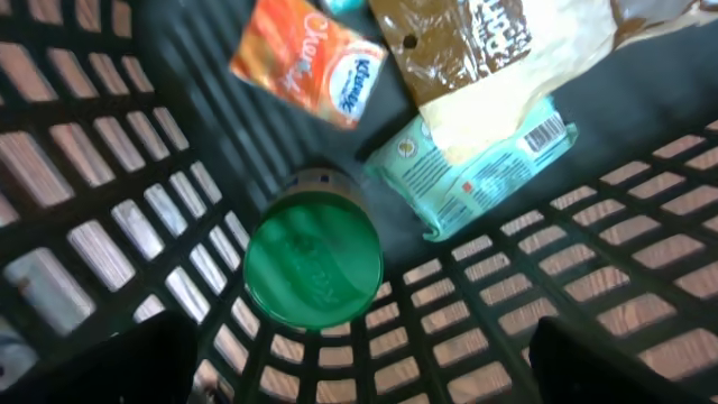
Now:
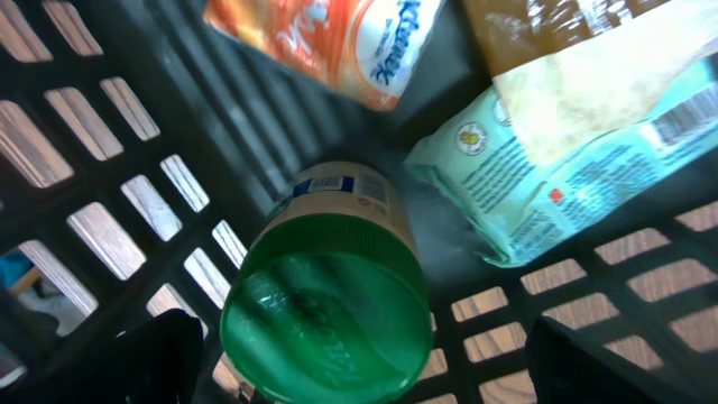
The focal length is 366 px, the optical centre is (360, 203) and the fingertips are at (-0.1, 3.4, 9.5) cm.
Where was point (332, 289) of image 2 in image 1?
[318, 232]
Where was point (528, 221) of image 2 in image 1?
[449, 203]
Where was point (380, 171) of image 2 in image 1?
[347, 174]
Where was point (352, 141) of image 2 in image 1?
[328, 153]
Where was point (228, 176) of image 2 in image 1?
[234, 180]
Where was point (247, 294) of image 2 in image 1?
[263, 232]
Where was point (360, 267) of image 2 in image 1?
[336, 213]
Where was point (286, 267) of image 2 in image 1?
[291, 214]
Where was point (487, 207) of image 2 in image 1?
[420, 193]
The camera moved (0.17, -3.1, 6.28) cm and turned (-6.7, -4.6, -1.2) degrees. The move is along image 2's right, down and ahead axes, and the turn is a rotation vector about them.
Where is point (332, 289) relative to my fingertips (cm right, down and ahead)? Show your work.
Same point in image 1: (318, 232)
Lens distortion: small
Without the rotation = (318, 232) rotated by (6.7, 4.6, 1.2) degrees = (348, 188)
Parallax in y = 188 - 289 = -101 px
Pixels from centre = 188 - 203 = -15 px
Depth = (focal length * move down - pixels from centre * move ahead) / parallax = (366 * (-3.1) - (-15) * 6.28) / (-101) = (-1134.6 - (-94.2)) / (-101) = -1040.4 / (-101) = 10.3 cm
Right of the camera = (x - centre x) * depth / focal length = (332 - 360) * 10.3 / 366 = -0.8 cm
Down from the camera = (y - centre y) * depth / focal length = (289 - 203) * 10.3 / 366 = 2.4 cm
From the fingertips = (right, down, depth) - fingertips = (-0.8, 2.4, 10.3) - (-0.1, 3.4, 9.5) = (-0.7, -1.0, 0.8) cm
Between the fingers? maybe
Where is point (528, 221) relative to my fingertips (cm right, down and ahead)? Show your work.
Same point in image 1: (449, 203)
Lens distortion: small
Without the rotation = (449, 203) rotated by (6.7, 4.6, 1.2) degrees = (482, 162)
Parallax in y = 162 - 221 = -59 px
Pixels from centre = 162 - 203 = -41 px
Depth = (focal length * move down - pixels from centre * move ahead) / parallax = (366 * (-3.1) - (-41) * 6.28) / (-59) = (-1134.6 - (-257.48)) / (-59) = -877.12 / (-59) = 14.9 cm
Right of the camera = (x - centre x) * depth / focal length = (528 - 360) * 14.9 / 366 = 6.8 cm
Down from the camera = (y - centre y) * depth / focal length = (221 - 203) * 14.9 / 366 = 0.7 cm
From the fingertips = (right, down, depth) - fingertips = (6.8, 0.7, 14.9) - (-0.1, 3.4, 9.5) = (6.9, -2.7, 5.4) cm
Between the fingers? no
